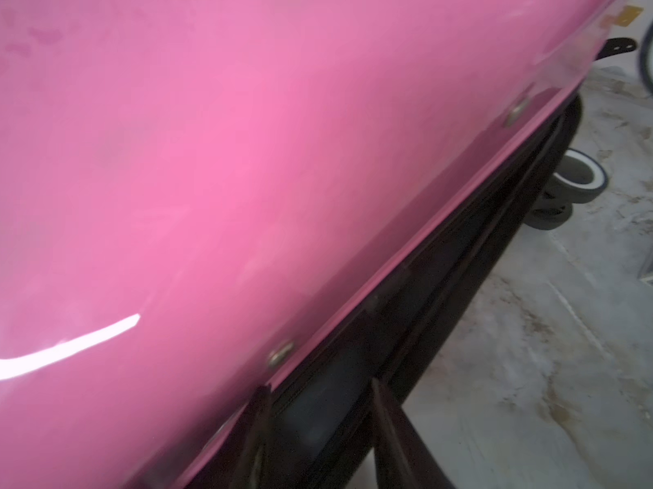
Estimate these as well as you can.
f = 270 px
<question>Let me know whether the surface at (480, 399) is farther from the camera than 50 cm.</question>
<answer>no</answer>
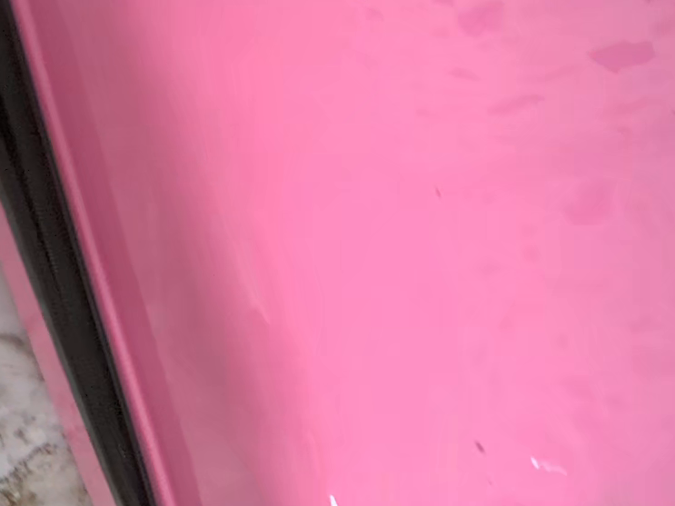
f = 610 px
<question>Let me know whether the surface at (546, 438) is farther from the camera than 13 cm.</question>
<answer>yes</answer>
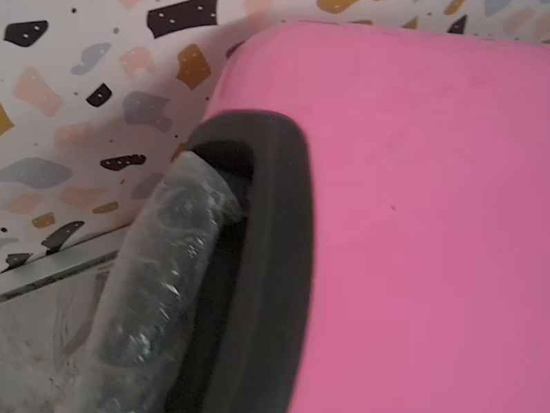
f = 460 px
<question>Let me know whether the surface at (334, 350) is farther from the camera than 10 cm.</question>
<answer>yes</answer>
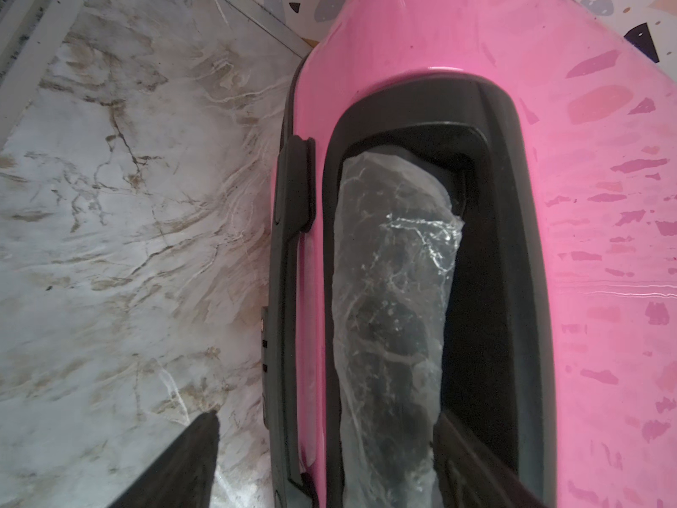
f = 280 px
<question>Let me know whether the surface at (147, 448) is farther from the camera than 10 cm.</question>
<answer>yes</answer>
